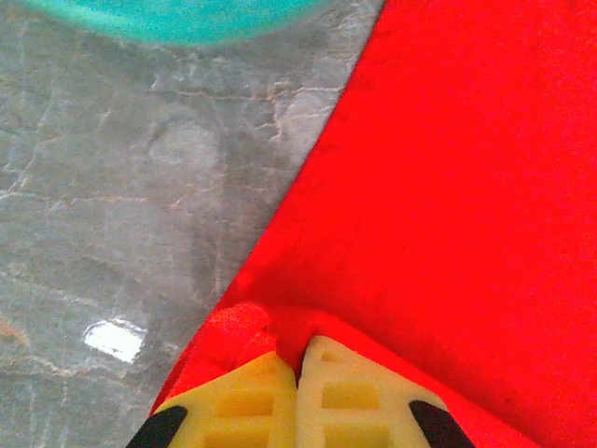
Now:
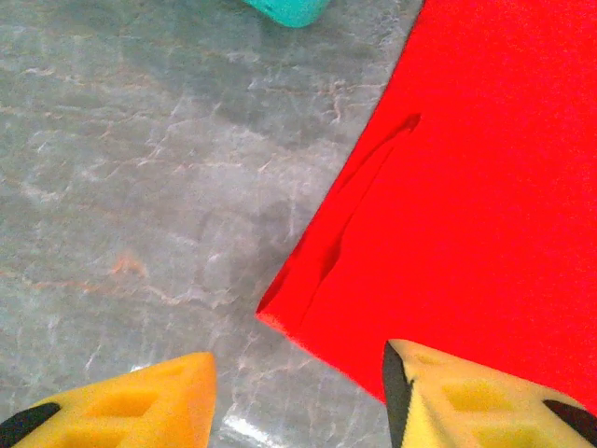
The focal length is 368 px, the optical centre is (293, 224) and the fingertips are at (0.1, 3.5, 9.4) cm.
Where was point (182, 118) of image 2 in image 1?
[54, 132]
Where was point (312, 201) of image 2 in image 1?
[245, 246]
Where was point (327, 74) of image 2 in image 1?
[265, 70]
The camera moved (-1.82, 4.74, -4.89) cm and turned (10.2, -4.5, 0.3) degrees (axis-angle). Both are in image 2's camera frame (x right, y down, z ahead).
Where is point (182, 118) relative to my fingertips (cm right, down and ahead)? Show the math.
In image 1: (54, 132)
Lens distortion: small
Without the rotation = (54, 132) rotated by (-10.2, 4.5, -0.3) degrees = (99, 203)
Parallax in y = 203 - 118 = 85 px
Pixels from centre = 203 - 224 = -21 px
Depth = (focal length * move down - pixels from centre * move ahead) / parallax = (368 * 4.74 - (-21) * (-4.89)) / 85 = (1744.32 - 102.69) / 85 = 1641.63 / 85 = 19.3 cm
Right of the camera = (x - centre x) * depth / focal length = (182 - 293) * 19.3 / 368 = -5.8 cm
Down from the camera = (y - centre y) * depth / focal length = (118 - 224) * 19.3 / 368 = -5.6 cm
Offset = (right, down, depth) - fingertips = (-5.8, -5.6, 19.3) - (0.1, 3.5, 9.4) = (-5.9, -9.1, 9.9) cm
Between the fingers? no
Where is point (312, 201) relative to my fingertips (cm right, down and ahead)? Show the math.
In image 1: (245, 246)
Lens distortion: small
Without the rotation = (245, 246) rotated by (-10.2, 4.5, -0.3) degrees = (274, 313)
Parallax in y = 313 - 201 = 112 px
Pixels from centre = 313 - 224 = 89 px
Depth = (focal length * move down - pixels from centre * move ahead) / parallax = (368 * 4.74 - 89 * (-4.89)) / 112 = (1744.32 - (-435.21)) / 112 = 2179.53 / 112 = 19.5 cm
Right of the camera = (x - centre x) * depth / focal length = (312 - 293) * 19.5 / 368 = 1.0 cm
Down from the camera = (y - centre y) * depth / focal length = (201 - 224) * 19.5 / 368 = -1.2 cm
Offset = (right, down, depth) - fingertips = (1.0, -1.2, 19.5) - (0.1, 3.5, 9.4) = (0.9, -4.7, 10.1) cm
Between the fingers? no
